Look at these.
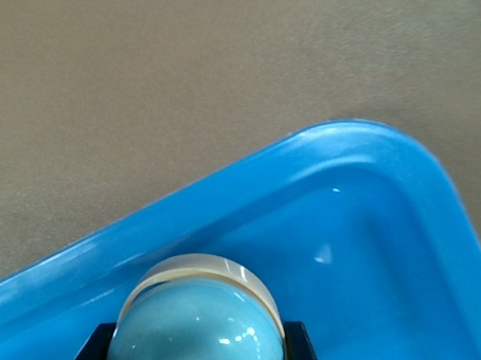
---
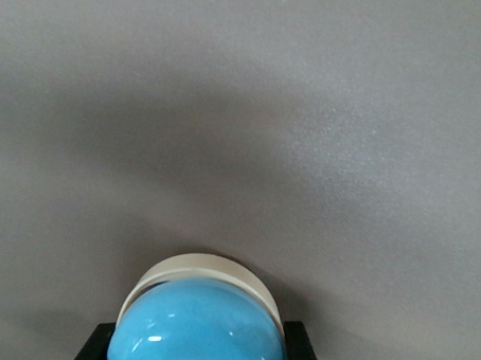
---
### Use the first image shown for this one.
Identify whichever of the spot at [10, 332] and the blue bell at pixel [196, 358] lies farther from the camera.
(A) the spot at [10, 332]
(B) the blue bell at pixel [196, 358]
A

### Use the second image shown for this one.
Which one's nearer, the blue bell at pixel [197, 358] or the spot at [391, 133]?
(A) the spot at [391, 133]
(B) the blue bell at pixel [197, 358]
B

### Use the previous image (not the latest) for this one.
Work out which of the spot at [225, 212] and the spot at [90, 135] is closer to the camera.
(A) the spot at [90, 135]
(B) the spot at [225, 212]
B

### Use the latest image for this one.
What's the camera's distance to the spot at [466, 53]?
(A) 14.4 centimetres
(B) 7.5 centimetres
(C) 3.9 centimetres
A

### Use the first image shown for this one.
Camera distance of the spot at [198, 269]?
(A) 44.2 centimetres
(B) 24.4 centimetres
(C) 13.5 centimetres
C

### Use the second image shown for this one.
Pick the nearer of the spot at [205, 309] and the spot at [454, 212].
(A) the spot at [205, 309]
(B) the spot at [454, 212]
A

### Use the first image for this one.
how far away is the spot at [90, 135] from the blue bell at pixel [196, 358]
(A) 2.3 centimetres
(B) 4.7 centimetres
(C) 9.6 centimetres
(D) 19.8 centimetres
C

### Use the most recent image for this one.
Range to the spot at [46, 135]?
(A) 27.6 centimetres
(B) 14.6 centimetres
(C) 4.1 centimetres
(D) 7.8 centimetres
B

